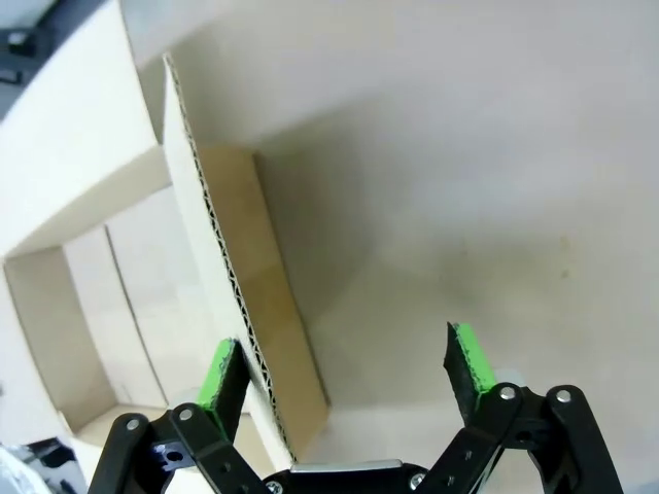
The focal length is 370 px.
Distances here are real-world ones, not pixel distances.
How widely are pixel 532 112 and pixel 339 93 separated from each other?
149mm

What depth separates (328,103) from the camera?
0.925ft

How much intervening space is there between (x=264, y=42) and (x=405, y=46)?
0.123 metres

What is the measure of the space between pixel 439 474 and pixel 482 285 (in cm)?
21.7

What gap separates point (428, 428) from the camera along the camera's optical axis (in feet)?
1.026

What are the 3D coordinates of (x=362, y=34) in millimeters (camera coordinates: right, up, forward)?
(26, 175, 260)

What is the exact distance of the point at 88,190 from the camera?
0.251 m

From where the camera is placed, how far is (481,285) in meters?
0.272

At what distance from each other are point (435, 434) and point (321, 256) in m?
0.195

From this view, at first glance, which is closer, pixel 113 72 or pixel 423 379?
pixel 113 72

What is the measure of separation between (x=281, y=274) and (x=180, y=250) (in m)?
0.117

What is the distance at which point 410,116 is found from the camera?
26.3 centimetres

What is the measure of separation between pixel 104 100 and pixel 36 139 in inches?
4.17

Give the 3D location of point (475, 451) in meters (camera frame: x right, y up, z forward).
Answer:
(0.037, -0.050, 0.082)

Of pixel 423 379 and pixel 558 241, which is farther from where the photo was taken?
pixel 423 379

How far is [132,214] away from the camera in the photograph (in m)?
0.374

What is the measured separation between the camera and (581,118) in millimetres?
218

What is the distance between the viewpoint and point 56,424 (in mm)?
365

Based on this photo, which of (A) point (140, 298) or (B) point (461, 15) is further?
(A) point (140, 298)

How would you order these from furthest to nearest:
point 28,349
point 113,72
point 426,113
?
1. point 28,349
2. point 426,113
3. point 113,72

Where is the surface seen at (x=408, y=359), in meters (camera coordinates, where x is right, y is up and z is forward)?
(0.066, -0.087, 0.305)

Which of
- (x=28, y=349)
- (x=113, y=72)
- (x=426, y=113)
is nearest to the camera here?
(x=113, y=72)

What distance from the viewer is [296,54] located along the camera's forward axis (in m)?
0.281
